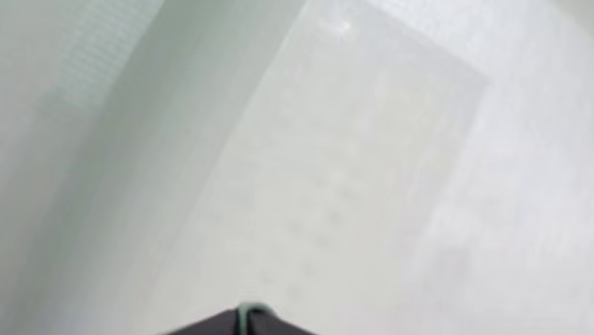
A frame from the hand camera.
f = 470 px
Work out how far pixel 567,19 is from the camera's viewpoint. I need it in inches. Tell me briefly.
The camera's distance to pixel 567,19 comes out to 20 inches.

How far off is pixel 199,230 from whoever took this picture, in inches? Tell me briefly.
Pixel 199,230 has a depth from the camera of 17 inches.

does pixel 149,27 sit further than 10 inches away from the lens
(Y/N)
Y

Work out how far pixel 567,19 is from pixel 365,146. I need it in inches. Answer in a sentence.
A straight line from pixel 567,19 to pixel 365,146 would be 13 inches long.

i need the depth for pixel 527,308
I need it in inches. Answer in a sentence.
The estimated depth of pixel 527,308 from the camera is 19 inches.

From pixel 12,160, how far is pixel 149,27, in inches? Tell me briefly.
As the crow flies, pixel 12,160 to pixel 149,27 is 8 inches.

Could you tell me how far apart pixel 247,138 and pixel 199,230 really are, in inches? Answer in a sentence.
The real-world distance between pixel 247,138 and pixel 199,230 is approximately 4 inches.

